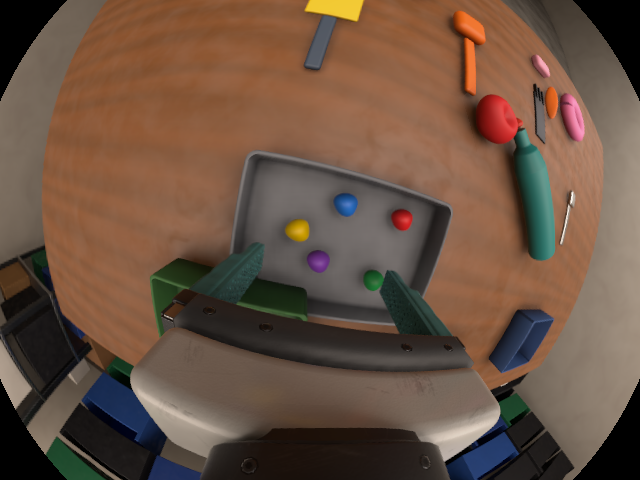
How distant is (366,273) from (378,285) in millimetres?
18

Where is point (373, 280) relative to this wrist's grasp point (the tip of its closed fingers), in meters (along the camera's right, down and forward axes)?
(0.049, 0.014, 0.018)

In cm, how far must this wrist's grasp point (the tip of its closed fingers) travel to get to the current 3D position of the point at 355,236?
5.1

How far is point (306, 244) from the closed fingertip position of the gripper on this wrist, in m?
0.037

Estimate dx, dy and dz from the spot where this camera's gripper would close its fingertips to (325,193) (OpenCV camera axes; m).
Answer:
(0.001, -0.071, 0.014)

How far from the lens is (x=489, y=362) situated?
31.2 cm

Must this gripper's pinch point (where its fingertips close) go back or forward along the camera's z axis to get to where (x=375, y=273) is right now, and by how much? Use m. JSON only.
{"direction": "forward", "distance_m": 0.023}

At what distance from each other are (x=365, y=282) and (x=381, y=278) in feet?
0.056

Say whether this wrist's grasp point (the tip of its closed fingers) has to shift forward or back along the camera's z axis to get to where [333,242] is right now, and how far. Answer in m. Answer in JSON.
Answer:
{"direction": "forward", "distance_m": 0.026}

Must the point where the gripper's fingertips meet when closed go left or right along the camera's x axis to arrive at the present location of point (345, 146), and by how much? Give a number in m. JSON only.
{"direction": "right", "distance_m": 0.021}

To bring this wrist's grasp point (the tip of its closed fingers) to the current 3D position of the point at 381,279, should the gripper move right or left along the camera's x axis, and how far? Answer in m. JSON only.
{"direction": "right", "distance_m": 0.059}

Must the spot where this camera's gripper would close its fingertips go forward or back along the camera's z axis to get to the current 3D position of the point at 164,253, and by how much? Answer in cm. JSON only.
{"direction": "forward", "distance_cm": 2.0}

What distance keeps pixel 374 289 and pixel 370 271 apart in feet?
0.063

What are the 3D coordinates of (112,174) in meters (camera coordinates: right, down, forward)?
(-0.275, -0.087, 0.171)

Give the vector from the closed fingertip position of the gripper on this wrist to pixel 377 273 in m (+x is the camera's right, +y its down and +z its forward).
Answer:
(0.055, 0.008, 0.024)

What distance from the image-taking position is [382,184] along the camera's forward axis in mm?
171

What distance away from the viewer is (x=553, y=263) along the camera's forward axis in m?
0.263

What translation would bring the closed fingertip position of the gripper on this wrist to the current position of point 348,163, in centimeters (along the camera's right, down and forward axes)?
(2.4, -10.1, 1.1)

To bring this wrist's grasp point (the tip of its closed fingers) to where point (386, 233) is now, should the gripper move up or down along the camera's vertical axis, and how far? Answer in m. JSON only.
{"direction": "up", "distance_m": 0.033}

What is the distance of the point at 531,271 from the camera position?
257 millimetres
